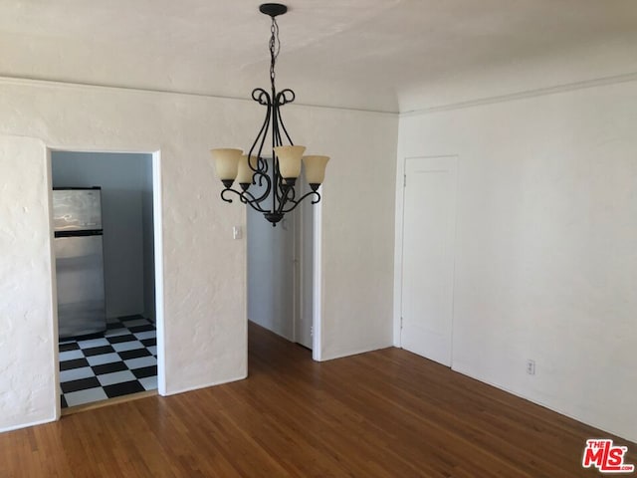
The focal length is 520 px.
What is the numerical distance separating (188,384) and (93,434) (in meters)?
0.89

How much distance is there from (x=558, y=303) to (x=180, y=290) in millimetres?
2978

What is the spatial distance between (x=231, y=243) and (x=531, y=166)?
2531mm

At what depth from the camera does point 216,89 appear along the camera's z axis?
4.25 meters

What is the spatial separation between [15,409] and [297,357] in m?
2.48

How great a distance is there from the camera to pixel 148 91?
3.95 metres

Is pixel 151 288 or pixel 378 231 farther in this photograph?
pixel 151 288

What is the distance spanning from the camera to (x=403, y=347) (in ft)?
17.9

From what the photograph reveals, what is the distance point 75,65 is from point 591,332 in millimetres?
4160

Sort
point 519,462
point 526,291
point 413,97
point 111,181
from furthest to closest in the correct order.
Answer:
point 111,181 > point 413,97 > point 526,291 > point 519,462

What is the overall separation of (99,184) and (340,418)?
4.08 metres

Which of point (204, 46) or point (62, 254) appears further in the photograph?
point (62, 254)

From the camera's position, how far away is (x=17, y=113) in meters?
3.49

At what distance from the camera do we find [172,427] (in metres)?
3.72

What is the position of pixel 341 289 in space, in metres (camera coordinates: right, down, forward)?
(0.23, 0.50, 5.12)

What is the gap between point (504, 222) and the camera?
4.33 metres

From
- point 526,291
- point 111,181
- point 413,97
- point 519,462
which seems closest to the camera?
point 519,462

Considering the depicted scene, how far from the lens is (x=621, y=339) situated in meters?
3.58

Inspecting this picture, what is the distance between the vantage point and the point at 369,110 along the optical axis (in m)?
5.10

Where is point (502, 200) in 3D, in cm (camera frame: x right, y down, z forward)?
(154, -32, 434)

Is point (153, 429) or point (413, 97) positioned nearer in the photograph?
point (153, 429)

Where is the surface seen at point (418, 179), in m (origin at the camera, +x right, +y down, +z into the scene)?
(0.99, -0.59, 5.13)

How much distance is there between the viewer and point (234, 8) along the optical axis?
110 inches
